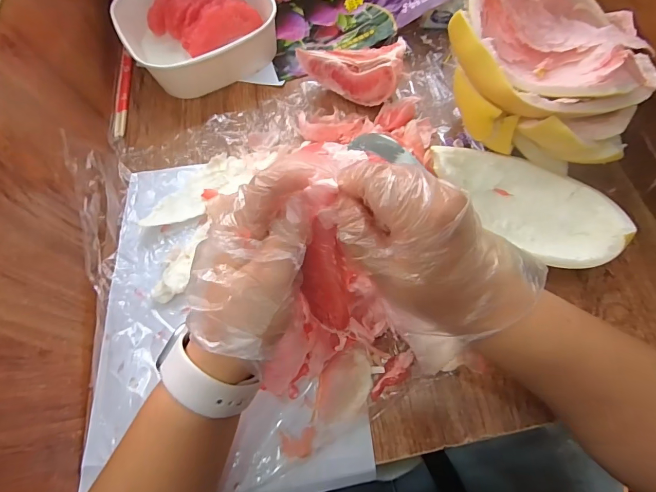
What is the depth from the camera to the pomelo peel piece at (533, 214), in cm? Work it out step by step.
Opposite edges: (432, 147), (619, 255)
True span parallel to the image plane: about 18.4 cm
Span in the image = sqrt((619 - 432)^2 + (255 - 147)^2) = 216 px
Focal length: about 380 px
Depth = focal length * true span / span in the image = 380 * 18.4 / 216 = 32.4 cm
